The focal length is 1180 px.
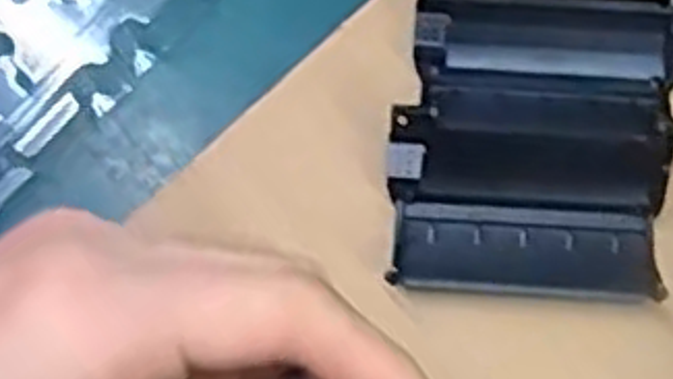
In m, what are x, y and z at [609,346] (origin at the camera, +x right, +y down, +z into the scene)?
(0.070, 0.040, 0.302)

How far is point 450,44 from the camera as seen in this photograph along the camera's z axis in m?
0.318

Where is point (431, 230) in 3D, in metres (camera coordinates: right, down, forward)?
(0.025, 0.011, 0.307)

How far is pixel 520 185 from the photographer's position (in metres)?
0.307

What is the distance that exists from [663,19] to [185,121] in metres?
0.136

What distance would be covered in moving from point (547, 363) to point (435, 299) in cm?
3.3

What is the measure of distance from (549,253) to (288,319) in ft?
0.334

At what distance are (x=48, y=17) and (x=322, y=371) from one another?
15.8 cm

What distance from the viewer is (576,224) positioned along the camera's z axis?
306 millimetres

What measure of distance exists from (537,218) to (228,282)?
0.362 ft

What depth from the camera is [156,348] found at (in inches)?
8.63

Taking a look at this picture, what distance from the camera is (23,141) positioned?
0.324m

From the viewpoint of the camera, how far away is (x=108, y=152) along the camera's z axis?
1.095ft

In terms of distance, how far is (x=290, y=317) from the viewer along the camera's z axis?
0.749 ft

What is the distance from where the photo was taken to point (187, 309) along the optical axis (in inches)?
8.66

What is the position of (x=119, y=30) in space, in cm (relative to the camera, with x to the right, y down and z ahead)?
(-6.1, -4.5, 33.2)

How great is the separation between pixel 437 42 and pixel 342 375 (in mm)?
114

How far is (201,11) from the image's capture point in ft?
1.132
